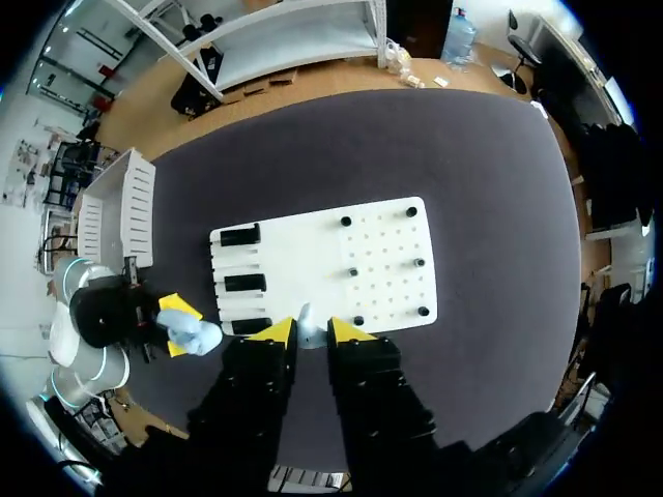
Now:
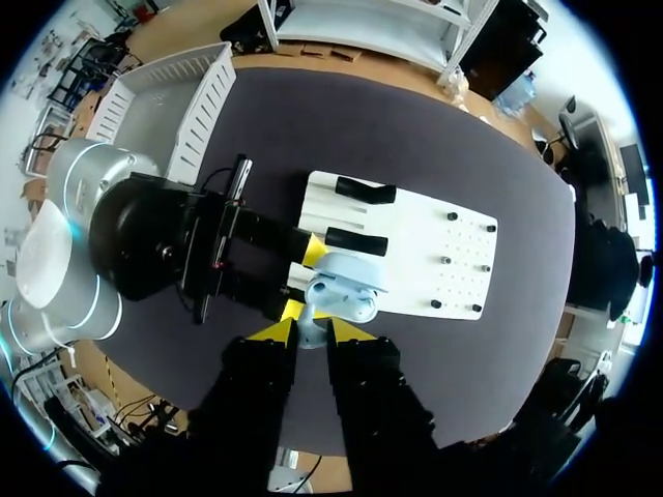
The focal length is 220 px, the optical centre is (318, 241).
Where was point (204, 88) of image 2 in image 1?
[126, 194]
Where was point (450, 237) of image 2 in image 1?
[353, 244]
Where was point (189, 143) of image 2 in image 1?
[133, 238]
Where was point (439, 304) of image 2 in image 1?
[364, 320]
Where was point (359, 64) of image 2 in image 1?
[300, 82]
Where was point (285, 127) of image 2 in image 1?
[190, 200]
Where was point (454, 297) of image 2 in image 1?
[384, 307]
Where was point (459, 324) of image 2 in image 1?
[409, 333]
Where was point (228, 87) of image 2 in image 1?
[151, 180]
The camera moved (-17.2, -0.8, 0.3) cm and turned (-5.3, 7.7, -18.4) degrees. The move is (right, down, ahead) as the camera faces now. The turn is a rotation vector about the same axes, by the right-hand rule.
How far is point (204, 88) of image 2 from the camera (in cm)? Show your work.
In image 1: (126, 194)
Lens distortion: too large to triangulate
Depth by eye ≈ 21.1 cm
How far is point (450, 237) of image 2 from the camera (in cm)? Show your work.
In image 1: (353, 244)
Lens distortion: too large to triangulate
Depth by eye ≈ 26.1 cm
